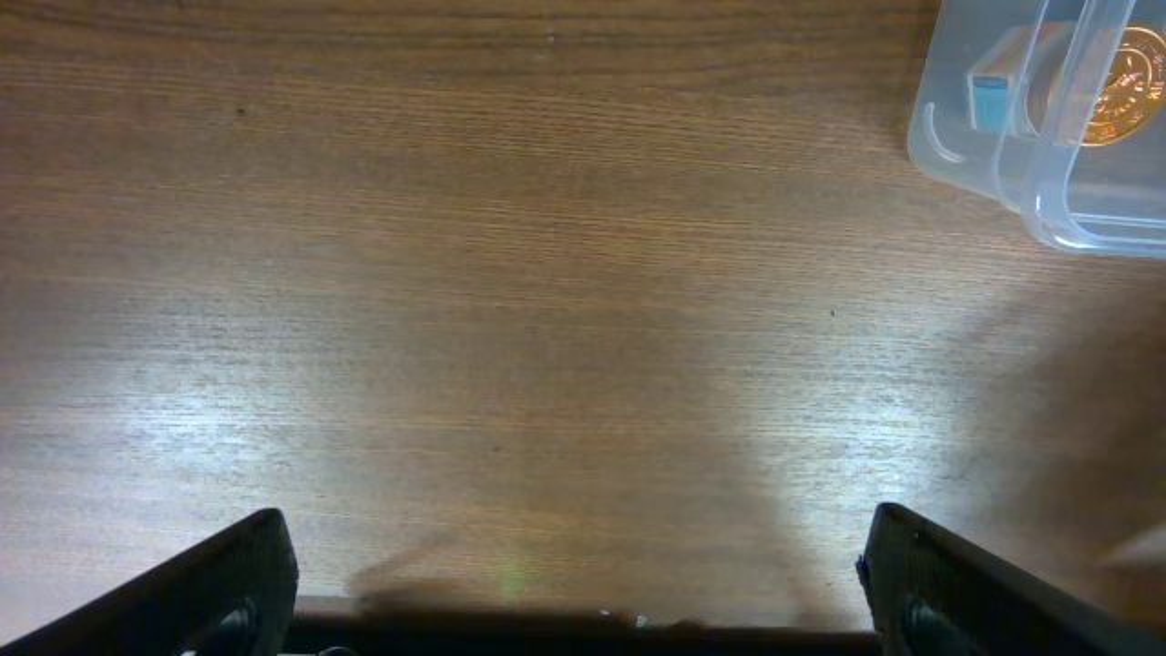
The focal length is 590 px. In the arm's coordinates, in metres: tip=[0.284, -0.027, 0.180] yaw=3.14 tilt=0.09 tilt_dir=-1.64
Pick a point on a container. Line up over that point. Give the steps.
Container: at (1039, 124)
Going straight down, the gripper lands at: (581, 254)
Offset right in the picture ≈ 0.129 m
Offset up in the picture ≈ 0.061 m
Picture right, in the arm's axes = (cos(yaw), sin(yaw)) = (cos(3.14), sin(3.14)) = (-1.000, 0.002)
Picture up, in the arm's axes = (-sin(yaw), cos(yaw)) = (-0.002, -1.000)
Move = offset right · picture right + offset up · picture up = 0.129 · (-1.000, 0.002) + 0.061 · (-0.002, -1.000) = (-0.129, -0.061) m
Target = tip + move = (0.284, -0.027) + (-0.129, -0.061) = (0.155, -0.088) m
Distance to move = √((-0.129)² + (-0.061)²) = 0.143 m
Lined up before the move (within 0.02 m)? 0.143 ≥ 0.02, so no
